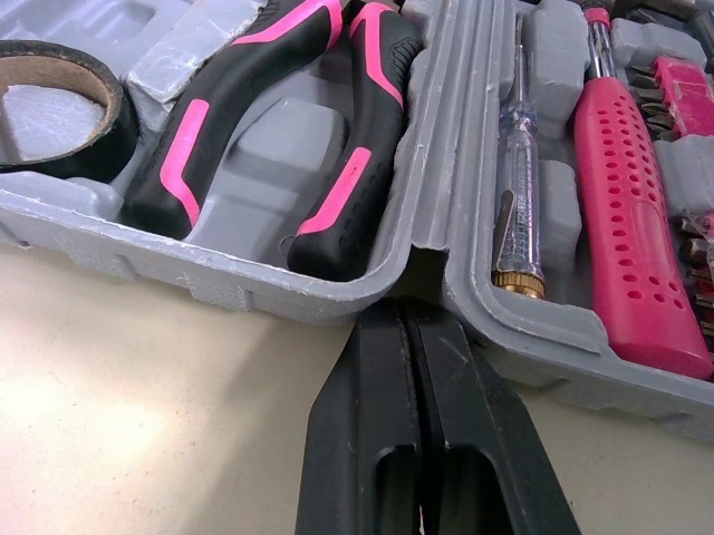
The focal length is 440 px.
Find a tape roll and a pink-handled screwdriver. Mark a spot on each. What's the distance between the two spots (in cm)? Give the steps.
Tape roll: pixel (51, 106), depth ≈ 10.0 cm
Pink-handled screwdriver: pixel (640, 212), depth ≈ 10.7 cm
Offset in the image plane ≈ 14.3 cm
Depth offset = 10.7 − 10.0 = 0.7 cm
Total distance = √(offset in the image plane² + depth offset²) = √(14.3² + 0.7²) = 14.3 cm
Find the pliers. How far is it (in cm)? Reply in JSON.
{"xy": [369, 134], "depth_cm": 10.2}
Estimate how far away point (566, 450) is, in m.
0.091
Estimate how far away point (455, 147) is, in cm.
10.4
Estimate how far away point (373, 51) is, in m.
0.118
